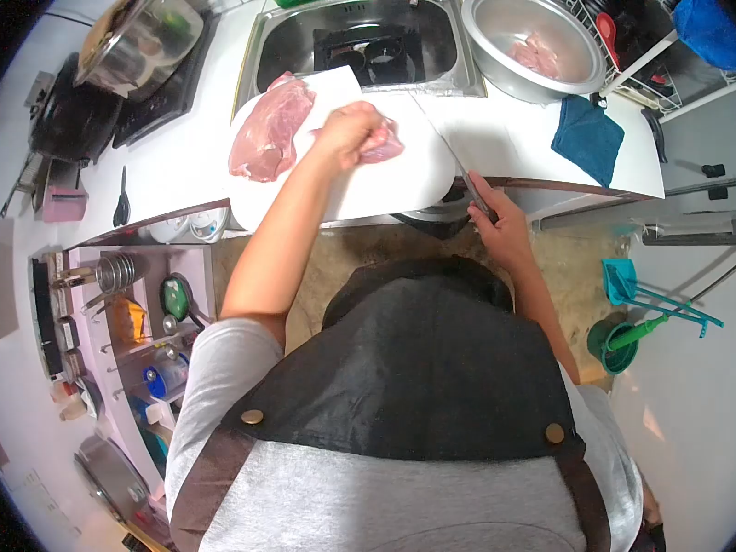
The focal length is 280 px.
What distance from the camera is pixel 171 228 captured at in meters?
0.98

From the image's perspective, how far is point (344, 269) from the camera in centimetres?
133.1

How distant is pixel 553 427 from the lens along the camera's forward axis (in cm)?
13.7

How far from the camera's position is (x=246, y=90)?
1.420 feet

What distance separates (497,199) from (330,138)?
0.21 meters

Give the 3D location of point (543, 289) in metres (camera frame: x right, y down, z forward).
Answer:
(0.213, 0.016, 0.296)

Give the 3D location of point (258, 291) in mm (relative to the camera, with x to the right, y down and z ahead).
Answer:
(-118, 17, 288)

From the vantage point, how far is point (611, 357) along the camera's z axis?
3.244 ft

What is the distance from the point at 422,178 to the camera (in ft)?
1.28

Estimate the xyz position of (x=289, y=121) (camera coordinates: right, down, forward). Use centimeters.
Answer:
(-12.6, -24.1, 38.3)

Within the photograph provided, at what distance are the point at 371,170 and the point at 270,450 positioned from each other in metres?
0.38

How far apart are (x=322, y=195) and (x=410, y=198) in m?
0.15

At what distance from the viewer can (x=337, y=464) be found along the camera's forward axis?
13.0 centimetres

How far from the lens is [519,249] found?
30.8 cm

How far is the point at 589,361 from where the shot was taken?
1174 millimetres

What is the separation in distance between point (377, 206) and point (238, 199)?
254 millimetres
